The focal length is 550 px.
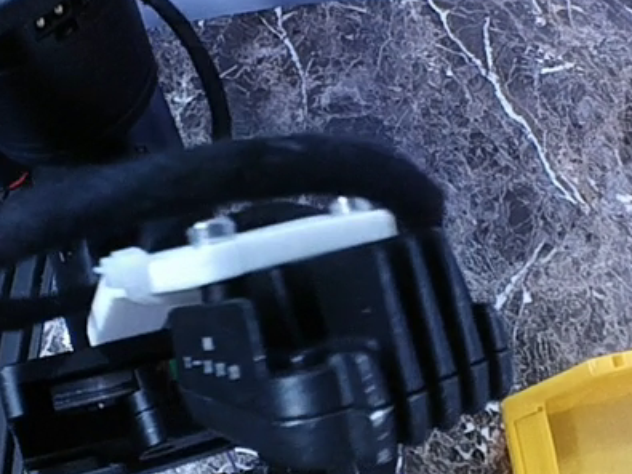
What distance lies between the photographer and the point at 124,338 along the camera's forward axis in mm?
119

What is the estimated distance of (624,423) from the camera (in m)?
0.31

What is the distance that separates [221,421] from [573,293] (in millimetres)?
351

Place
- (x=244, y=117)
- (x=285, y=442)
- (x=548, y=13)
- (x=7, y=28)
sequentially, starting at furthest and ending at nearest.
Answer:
(x=548, y=13)
(x=244, y=117)
(x=7, y=28)
(x=285, y=442)

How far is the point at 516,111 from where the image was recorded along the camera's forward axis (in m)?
0.45

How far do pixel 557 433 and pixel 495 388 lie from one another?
0.979ft

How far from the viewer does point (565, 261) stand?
37.4 cm

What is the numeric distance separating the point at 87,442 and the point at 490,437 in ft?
0.91

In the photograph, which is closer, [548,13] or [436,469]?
[436,469]

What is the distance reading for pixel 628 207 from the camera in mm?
391

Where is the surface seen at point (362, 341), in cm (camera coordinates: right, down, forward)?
(0.5, 1.2, 6.1)

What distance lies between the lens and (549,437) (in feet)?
0.90

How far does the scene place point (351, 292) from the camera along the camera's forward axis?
2.46 inches

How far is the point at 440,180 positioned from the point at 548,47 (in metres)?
0.20

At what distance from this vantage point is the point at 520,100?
45.3 cm

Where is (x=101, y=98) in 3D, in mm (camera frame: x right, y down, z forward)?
(-54, -35, 129)

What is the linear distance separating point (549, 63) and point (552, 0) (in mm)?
107

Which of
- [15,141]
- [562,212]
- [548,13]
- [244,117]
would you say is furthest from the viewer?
[548,13]

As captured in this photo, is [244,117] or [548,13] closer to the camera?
[244,117]

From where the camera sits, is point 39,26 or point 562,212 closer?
point 39,26

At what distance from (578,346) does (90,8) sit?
13.85 inches

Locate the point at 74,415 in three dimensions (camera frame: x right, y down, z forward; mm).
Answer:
(-54, 41, 111)

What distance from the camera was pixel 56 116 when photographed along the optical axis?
0.12 m
